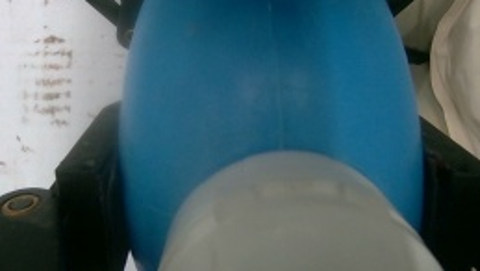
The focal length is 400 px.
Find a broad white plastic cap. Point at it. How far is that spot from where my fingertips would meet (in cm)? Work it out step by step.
Where the fingertips would meet: pixel (249, 127), depth ≈ 11.4 cm
Broad white plastic cap: pixel (295, 249), depth ≈ 5.1 cm
Forward = object depth − fingertip depth = 5.1 − 11.4 = -6.3 cm
Right of the fingertips ≈ 0.1 cm
Down from the fingertips ≈ 1.2 cm
Distance = √(forward² + right² + down²) = √((-6.3)² + 0.1² + 1.2²) = 6.4 cm
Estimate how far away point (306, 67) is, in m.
0.07
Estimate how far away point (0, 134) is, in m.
0.33
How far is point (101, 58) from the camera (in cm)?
31.9
